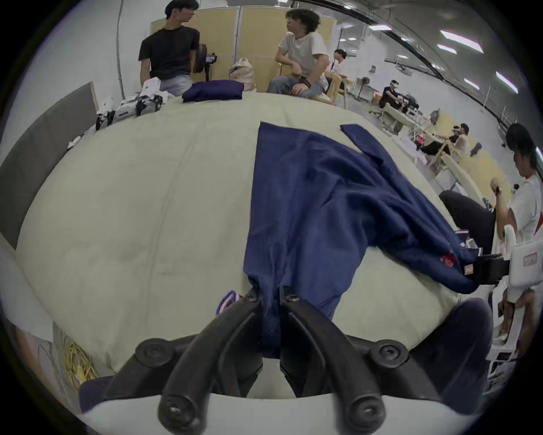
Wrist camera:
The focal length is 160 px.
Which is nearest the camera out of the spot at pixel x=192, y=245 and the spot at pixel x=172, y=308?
The spot at pixel x=172, y=308
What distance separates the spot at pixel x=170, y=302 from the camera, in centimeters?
15.1 centimetres
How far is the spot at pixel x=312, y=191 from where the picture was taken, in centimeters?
25.0 centimetres
